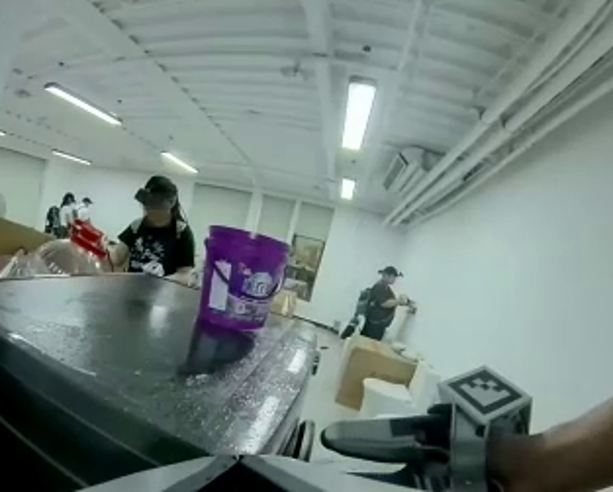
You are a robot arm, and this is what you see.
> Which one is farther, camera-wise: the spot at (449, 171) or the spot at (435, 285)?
the spot at (435, 285)
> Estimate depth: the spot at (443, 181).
3.34 meters
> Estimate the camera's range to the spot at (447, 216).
4.02 meters
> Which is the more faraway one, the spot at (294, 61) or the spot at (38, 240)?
the spot at (294, 61)
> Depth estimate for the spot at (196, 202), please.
5.00 meters
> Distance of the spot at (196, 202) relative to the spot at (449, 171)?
3.84 meters
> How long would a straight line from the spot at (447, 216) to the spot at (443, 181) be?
0.83 meters
